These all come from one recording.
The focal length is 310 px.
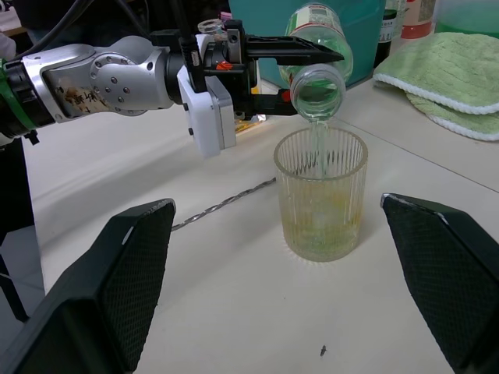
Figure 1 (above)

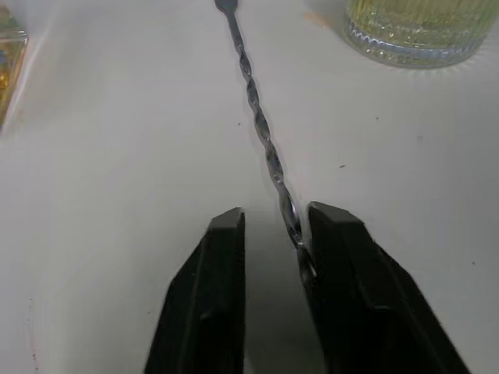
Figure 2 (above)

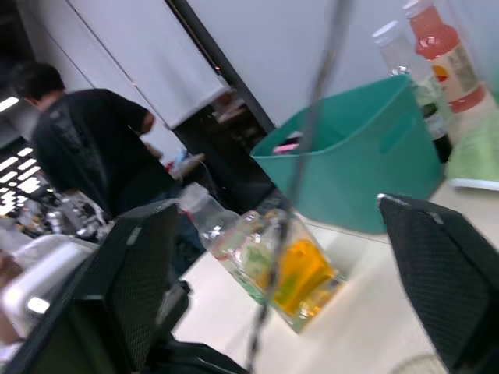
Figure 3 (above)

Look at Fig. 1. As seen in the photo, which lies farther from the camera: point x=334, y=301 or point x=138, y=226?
Comparing point x=334, y=301 with point x=138, y=226, the object at greater depth is point x=334, y=301.
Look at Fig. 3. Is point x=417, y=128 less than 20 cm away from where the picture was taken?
Nope
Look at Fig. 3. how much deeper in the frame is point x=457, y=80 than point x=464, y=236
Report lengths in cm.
The offset in depth of point x=457, y=80 relative to point x=464, y=236 is 41.9 cm.
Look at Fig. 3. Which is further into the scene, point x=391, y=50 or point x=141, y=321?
When point x=391, y=50 and point x=141, y=321 are compared by camera distance, the farther is point x=391, y=50.
